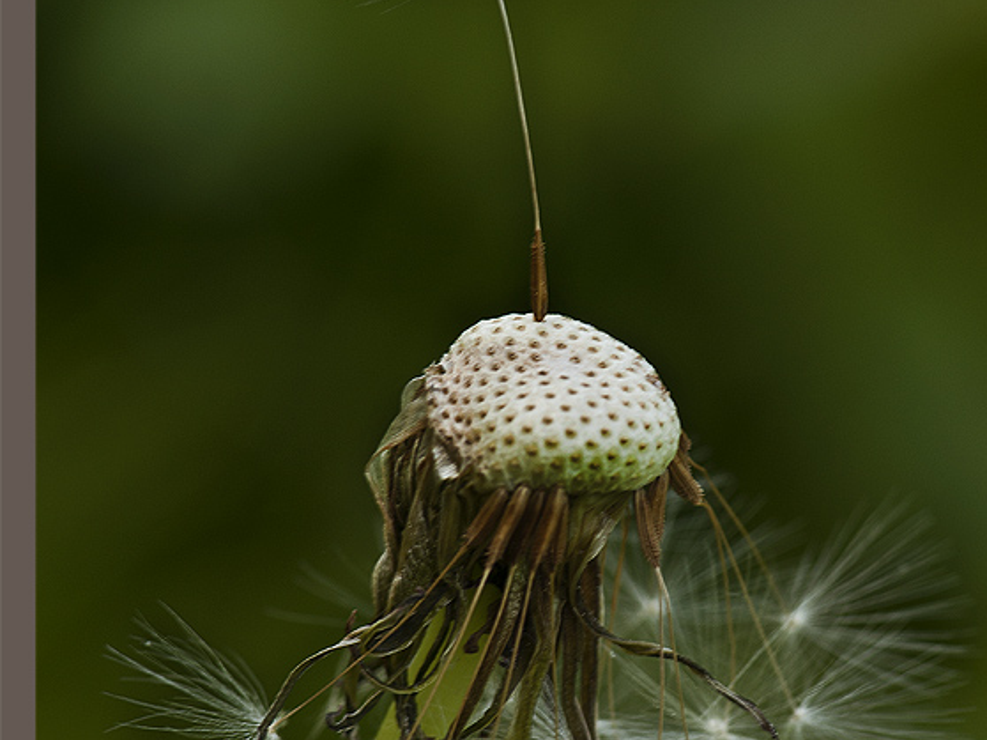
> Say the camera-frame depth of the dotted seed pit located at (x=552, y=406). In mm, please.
98 mm
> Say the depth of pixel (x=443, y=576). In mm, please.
101 mm
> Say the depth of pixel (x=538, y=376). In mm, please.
99 mm
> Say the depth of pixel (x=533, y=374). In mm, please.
99 mm
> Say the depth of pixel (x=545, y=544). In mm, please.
98 mm
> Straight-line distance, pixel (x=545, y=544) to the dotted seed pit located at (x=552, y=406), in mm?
7 mm
